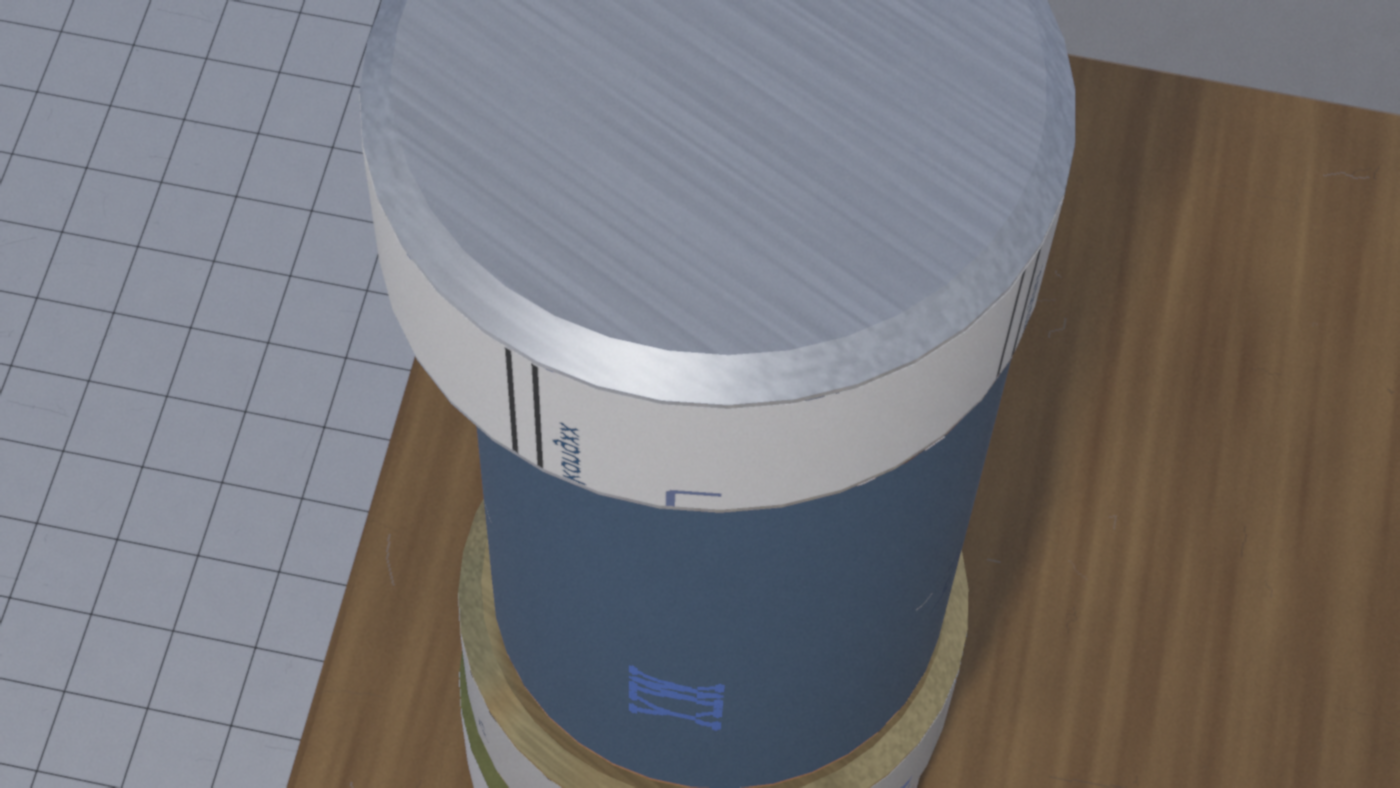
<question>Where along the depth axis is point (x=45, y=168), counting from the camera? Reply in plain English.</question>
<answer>It's roughly 138.6 cm from the lens.</answer>
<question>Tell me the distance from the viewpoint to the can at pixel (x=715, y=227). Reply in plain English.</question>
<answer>Estimated at 30.4 cm.</answer>
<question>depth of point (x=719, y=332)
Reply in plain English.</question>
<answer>About 29.7 cm from the camera.</answer>
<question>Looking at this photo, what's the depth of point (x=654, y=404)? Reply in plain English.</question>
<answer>Its depth is about 29.8 cm.</answer>
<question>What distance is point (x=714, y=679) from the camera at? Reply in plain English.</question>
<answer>38.1 cm or so.</answer>
